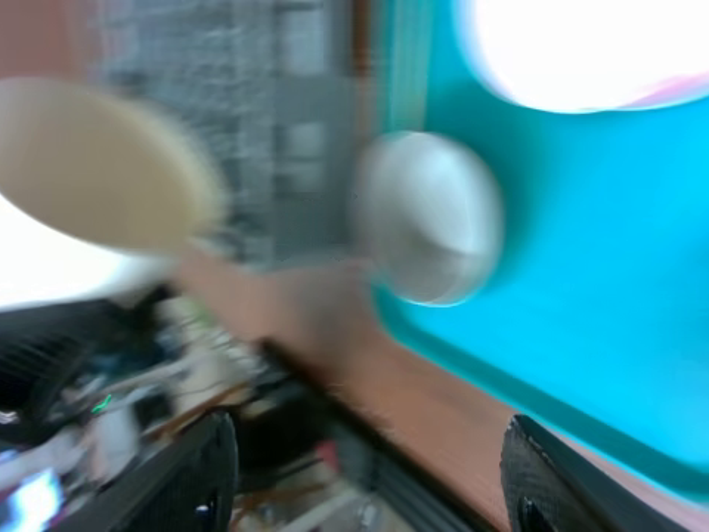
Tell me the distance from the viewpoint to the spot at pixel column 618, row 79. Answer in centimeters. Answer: Maybe 24.9 centimeters.
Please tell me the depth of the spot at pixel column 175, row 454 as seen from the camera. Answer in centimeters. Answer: Close to 7.5 centimeters.
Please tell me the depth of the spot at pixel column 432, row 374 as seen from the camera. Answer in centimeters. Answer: It's 42.3 centimeters away.
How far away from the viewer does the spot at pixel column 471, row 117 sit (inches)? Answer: It's 13.1 inches away.
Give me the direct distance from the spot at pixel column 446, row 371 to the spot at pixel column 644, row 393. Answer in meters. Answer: It's about 0.159 meters.
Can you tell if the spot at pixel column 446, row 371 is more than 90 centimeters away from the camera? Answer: no
